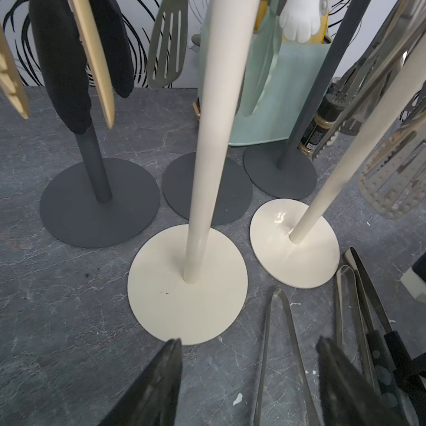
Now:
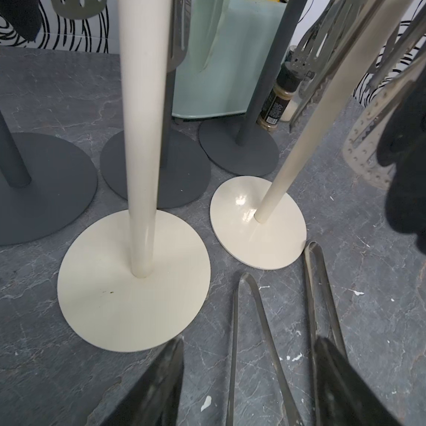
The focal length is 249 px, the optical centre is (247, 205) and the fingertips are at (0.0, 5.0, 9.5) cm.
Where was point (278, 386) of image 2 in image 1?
[303, 396]
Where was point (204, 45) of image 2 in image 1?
[256, 86]
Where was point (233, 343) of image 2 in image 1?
[264, 351]
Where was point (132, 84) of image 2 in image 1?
[207, 131]
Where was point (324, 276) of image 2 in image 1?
[354, 300]
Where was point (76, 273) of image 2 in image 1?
[142, 274]
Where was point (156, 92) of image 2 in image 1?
[224, 137]
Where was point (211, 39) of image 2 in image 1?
[264, 80]
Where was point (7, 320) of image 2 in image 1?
[92, 306]
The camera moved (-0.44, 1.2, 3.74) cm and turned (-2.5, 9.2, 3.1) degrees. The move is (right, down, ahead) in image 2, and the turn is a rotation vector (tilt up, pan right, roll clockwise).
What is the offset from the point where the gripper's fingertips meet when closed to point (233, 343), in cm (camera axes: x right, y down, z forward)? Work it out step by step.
Match in image 1: (264, 351)
Lens distortion: small
With the camera's turn undone = (264, 351) rotated by (2.5, -9.2, -3.1) degrees = (231, 337)
Disparity in y = 337 - 343 = -6 px, too small to triangulate
Depth: about 23.8 cm
Right of the camera: about -1.3 cm
Down from the camera: about 12.3 cm
Offset = (right, down, depth) - fingertips = (-1.3, 12.3, 23.8) - (0.0, 5.0, 9.5) = (-1.3, 7.3, 14.3) cm
Would closing now pinch that exact spot? no
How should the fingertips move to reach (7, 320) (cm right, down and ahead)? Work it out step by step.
Match in image 1: (92, 306)
Lens distortion: small
With the camera's turn undone = (92, 306) rotated by (2.5, -9.2, -3.1) degrees = (40, 315)
Disparity in x = 40 - 7 = 33 px
Pixels from centre = 40 - 247 = -207 px
Depth = (focal length * move right - pixels from centre * move ahead) / disparity = (249 * (-0.44) - (-207) * 3.74) / 33 = (-109.56 - (-774.18)) / 33 = 664.62 / 33 = 20.1 cm
Right of the camera: about -19.4 cm
Down from the camera: about 8.6 cm
Offset = (right, down, depth) - fingertips = (-19.4, 8.6, 20.1) - (0.0, 5.0, 9.5) = (-19.4, 3.6, 10.6) cm
Would closing now pinch that exact spot? no
